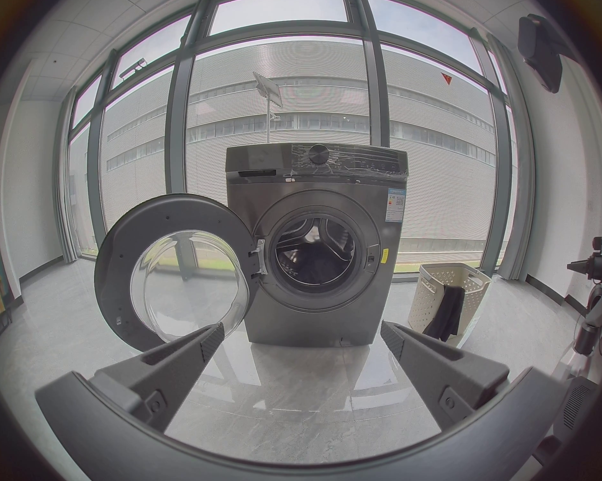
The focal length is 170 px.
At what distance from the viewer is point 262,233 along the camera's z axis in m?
0.544

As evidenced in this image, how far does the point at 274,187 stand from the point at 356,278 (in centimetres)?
42.1

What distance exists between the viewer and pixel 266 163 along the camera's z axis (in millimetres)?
461

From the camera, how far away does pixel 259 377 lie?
0.543 meters

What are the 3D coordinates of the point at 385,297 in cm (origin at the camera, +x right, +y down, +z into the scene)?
(33.2, 22.3, 59.6)

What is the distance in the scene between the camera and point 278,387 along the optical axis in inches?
19.94

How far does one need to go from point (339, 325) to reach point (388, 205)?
0.509m

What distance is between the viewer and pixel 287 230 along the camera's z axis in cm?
55.9

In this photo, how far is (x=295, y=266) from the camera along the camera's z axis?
624mm

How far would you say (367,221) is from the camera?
0.518m

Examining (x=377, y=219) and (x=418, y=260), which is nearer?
(x=377, y=219)

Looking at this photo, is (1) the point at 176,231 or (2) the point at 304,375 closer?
(1) the point at 176,231

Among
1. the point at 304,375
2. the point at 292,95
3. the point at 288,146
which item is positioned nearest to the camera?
the point at 288,146

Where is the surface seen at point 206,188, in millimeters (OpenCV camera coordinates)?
(-736, -408, 1155)

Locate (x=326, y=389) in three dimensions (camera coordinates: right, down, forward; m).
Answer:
(0.099, 0.571, 0.501)

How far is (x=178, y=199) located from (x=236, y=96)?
117.6 centimetres

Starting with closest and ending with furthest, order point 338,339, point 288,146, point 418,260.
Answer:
1. point 288,146
2. point 338,339
3. point 418,260

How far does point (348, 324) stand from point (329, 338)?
11.3cm

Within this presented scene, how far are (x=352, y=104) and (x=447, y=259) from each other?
1560 mm

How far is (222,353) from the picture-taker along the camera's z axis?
0.636m

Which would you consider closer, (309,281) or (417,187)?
(309,281)

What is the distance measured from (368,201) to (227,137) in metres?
1.120

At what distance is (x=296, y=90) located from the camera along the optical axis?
917 millimetres
